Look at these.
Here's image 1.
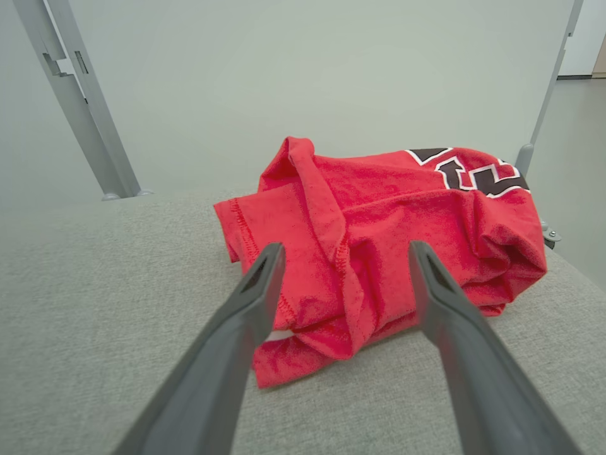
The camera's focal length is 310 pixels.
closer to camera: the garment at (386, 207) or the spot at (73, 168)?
the garment at (386, 207)
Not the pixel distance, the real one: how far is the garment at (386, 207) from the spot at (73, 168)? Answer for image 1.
68.3 cm
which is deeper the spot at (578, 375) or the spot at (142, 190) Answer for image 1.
the spot at (142, 190)
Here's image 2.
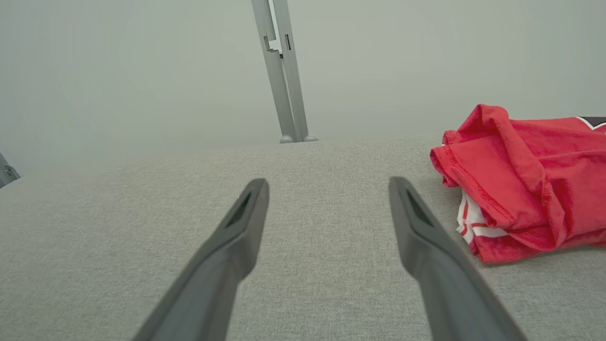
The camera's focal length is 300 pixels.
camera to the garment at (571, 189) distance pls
23.6 cm
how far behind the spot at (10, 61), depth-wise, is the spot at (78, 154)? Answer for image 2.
14.1 cm
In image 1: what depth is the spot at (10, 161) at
62.0 cm
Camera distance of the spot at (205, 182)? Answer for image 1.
68.7 cm
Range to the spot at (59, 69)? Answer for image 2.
83.6 cm
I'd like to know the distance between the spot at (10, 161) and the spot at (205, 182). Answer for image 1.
35.4 cm
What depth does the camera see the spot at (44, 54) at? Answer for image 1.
53.4 cm
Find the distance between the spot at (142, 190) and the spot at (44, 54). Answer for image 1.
27.0 cm
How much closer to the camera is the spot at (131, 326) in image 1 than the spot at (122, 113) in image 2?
67.5 cm
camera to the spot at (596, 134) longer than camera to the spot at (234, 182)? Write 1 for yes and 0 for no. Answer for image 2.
0
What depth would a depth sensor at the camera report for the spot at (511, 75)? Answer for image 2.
66.7 cm
